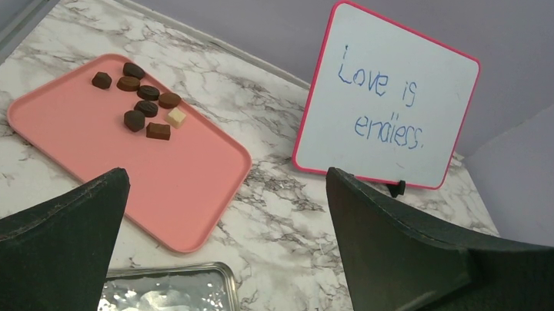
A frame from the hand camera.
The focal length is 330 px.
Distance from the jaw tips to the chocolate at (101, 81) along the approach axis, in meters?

0.306 meters.

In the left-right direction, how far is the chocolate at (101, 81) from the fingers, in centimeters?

Roughly 20.4 centimeters to the left.

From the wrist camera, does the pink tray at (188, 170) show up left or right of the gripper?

It's left for the pink tray at (188, 170).

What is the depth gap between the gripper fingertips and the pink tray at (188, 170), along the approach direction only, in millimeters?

Still 197 millimeters.

